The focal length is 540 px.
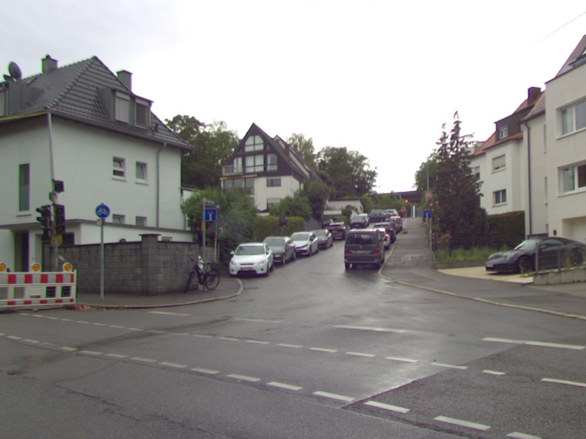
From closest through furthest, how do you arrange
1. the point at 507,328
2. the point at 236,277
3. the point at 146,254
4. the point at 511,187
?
the point at 507,328 → the point at 146,254 → the point at 236,277 → the point at 511,187

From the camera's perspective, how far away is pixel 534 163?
3169 centimetres

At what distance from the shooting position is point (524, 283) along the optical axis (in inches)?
677

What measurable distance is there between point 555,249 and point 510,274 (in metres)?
3.96

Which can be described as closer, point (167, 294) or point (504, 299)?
point (504, 299)

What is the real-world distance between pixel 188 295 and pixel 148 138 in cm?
1393

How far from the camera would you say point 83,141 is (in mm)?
26815

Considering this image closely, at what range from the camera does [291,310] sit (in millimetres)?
13643

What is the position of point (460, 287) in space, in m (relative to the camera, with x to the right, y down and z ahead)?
(5.77, 2.28, 18.08)

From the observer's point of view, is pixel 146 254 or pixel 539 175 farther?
pixel 539 175

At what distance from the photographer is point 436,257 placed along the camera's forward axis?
27.4 metres

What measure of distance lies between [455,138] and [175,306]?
2227 centimetres

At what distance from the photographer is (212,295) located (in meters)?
18.5

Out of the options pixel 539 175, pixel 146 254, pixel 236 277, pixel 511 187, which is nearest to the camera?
pixel 146 254

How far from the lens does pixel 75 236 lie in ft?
74.4

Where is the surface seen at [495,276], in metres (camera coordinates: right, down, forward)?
(8.00, 2.21, 20.64)

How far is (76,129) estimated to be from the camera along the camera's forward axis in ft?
87.0

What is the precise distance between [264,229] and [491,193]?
21.9 meters

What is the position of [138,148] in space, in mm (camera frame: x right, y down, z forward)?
(-8189, -3661, 29552)

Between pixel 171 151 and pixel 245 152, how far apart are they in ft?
133

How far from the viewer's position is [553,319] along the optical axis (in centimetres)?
1017

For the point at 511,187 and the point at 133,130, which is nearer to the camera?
the point at 133,130

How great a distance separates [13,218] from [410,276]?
18876mm
